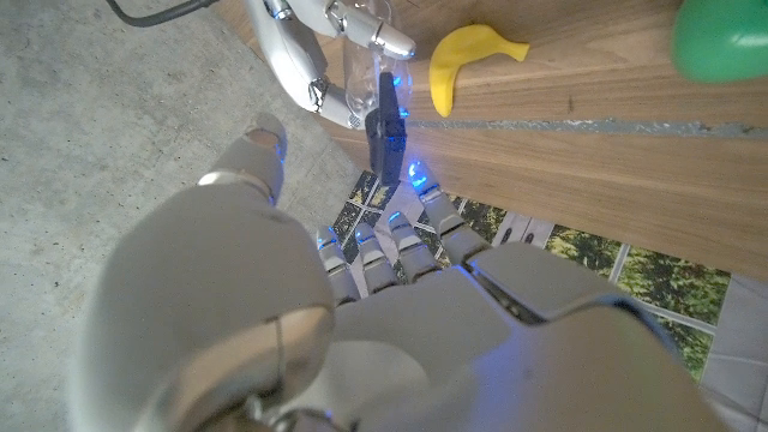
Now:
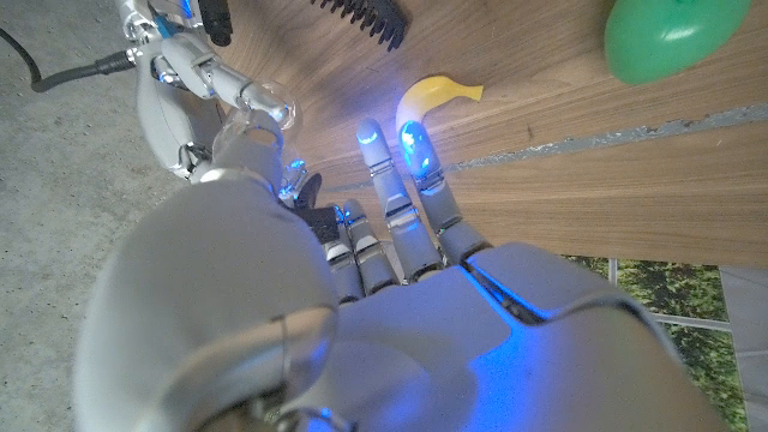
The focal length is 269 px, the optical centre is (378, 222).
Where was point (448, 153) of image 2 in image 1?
[480, 108]
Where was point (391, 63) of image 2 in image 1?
[435, 0]
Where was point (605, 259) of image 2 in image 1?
[618, 243]
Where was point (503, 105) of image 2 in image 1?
[548, 69]
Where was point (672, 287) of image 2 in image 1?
[675, 283]
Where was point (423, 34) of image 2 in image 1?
out of view
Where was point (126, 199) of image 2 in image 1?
[164, 104]
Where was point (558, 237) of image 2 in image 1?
[576, 213]
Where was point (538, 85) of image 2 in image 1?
[591, 55]
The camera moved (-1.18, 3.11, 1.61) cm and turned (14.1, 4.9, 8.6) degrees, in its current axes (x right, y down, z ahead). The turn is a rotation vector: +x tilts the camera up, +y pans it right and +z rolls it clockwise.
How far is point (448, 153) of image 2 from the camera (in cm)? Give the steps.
Same point in image 1: (480, 108)
Lens distortion: small, but non-square pixels can throw off triangulation
Estimated depth ≈ 44.0 cm
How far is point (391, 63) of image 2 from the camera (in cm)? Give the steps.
Same point in image 1: (435, 0)
Lens distortion: small, but non-square pixels can throw off triangulation
Estimated depth ≈ 35.2 cm
